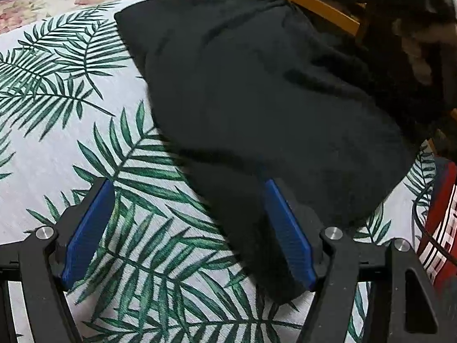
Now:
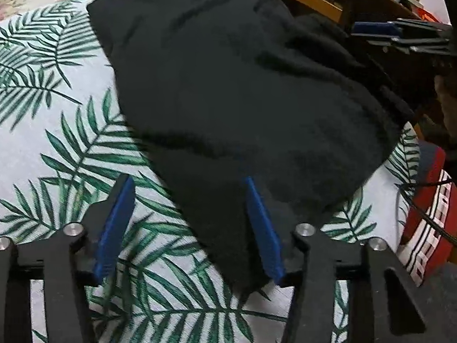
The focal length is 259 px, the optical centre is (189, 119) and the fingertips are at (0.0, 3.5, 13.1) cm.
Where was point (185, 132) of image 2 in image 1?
[222, 148]
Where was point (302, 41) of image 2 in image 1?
[327, 58]
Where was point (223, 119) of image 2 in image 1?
[258, 137]
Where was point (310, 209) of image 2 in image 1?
[336, 223]
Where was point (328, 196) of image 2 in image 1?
[352, 211]
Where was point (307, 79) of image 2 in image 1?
[332, 96]
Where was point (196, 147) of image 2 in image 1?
[233, 163]
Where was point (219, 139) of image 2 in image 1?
[250, 152]
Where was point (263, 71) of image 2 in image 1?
[290, 87]
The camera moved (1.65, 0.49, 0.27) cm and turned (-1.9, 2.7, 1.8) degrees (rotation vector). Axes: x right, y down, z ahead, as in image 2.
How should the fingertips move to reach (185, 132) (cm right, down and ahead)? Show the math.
In image 1: (222, 148)
Lens distortion: small
Without the rotation = (222, 148) rotated by (1.9, -2.7, -1.8) degrees = (210, 138)
Shift in x = 210 - 185 = 25 px
Pixels from centre = 210 - 189 = 21 px
Depth = (focal length · move right - pixels from centre · move ahead) / shift = (259 · 1.65 - 21 · 0.27) / 25 = (427.35 - 5.67) / 25 = 421.68 / 25 = 16.9 cm
Right of the camera = (x - centre x) · depth / focal length = (185 - 189) · 16.9 / 259 = -0.3 cm
Down from the camera = (y - centre y) · depth / focal length = (132 - 119) · 16.9 / 259 = 0.8 cm
From the fingertips = (right, down, depth) - fingertips = (-0.3, 0.8, 16.9) - (0.0, 3.5, 13.1) = (-0.3, -2.7, 3.8) cm
If I closed now, would that point be between the fingertips? no
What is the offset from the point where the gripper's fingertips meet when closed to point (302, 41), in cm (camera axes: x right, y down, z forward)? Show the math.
In image 1: (327, 58)
Lens distortion: too large to triangulate
Estimated depth ≈ 23.3 cm
Right of the camera ≈ 11.3 cm
Down from the camera ≈ -7.9 cm
From the fingertips = (right, down, depth) - fingertips = (11.3, -7.9, 23.3) - (0.0, 3.5, 13.1) = (11.3, -11.4, 10.2) cm
If I closed now, would that point be between the fingertips? no
